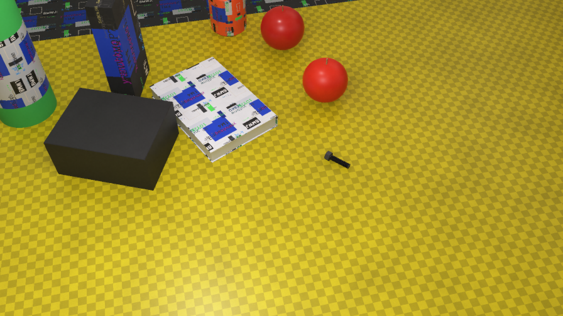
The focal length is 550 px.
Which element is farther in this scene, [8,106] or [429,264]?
[8,106]

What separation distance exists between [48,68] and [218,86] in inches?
11.88

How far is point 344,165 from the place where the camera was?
78.1 cm

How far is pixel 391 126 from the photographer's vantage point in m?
0.841

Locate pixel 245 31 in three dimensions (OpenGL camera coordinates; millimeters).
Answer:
(-65, 230, -993)

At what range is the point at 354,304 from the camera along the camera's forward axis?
0.652 meters

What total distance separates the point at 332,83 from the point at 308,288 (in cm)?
32.0

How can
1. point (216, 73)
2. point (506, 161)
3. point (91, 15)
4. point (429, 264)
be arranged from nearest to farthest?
point (429, 264)
point (91, 15)
point (506, 161)
point (216, 73)

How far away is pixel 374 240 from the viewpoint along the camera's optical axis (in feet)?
2.328

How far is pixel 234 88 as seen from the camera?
861 millimetres

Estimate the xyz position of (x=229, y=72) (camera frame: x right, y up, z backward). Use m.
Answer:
(-0.084, 0.139, -0.887)

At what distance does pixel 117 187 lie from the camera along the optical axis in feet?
2.498

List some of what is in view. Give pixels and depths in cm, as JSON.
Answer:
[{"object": "book", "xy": [215, 108], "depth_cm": 83.1}, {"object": "bolt", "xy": [335, 159], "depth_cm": 78.6}, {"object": "box", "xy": [114, 138], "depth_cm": 73.0}]

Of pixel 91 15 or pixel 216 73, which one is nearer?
pixel 91 15

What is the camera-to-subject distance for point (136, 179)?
2.441ft

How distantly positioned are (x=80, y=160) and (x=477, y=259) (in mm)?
536

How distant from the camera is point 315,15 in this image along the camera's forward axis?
1.024 m

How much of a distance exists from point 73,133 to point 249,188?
9.77 inches
